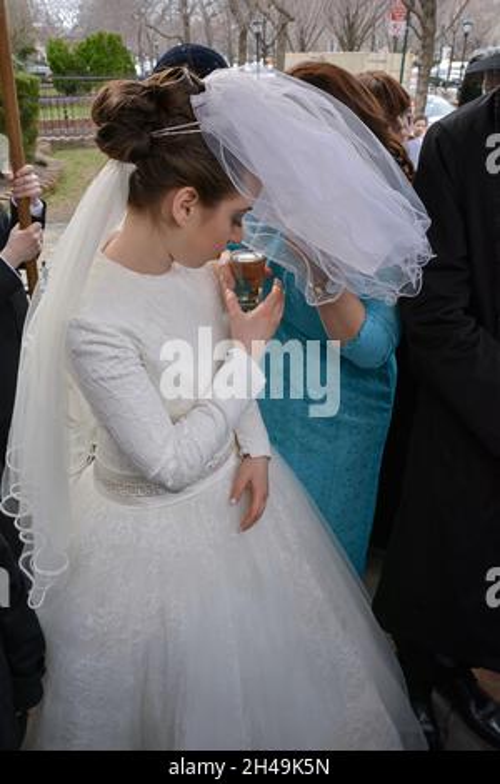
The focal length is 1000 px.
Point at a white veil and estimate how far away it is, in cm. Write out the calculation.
Position in the image: (315, 185)
Endpoints: (212, 74), (414, 294)
Size in the image = √((414 − 212)² + (294 − 74)²) = 299 px
True size ≈ 52.7 cm
Depth = focal length × true size ÷ size in the image = 1000 × 52.7 ÷ 299 = 176.3 cm
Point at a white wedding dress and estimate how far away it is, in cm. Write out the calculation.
Position in the image: (194, 567)
Endpoints: (97, 257), (260, 748)
Size in the image = √((260 − 97)² + (748 − 257)²) = 517 px
True size ≈ 99.4 cm
Depth = focal length × true size ÷ size in the image = 1000 × 99.4 ÷ 517 = 192.3 cm
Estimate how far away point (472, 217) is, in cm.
187.9
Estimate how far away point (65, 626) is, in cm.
192.7
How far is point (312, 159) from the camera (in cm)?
173.2
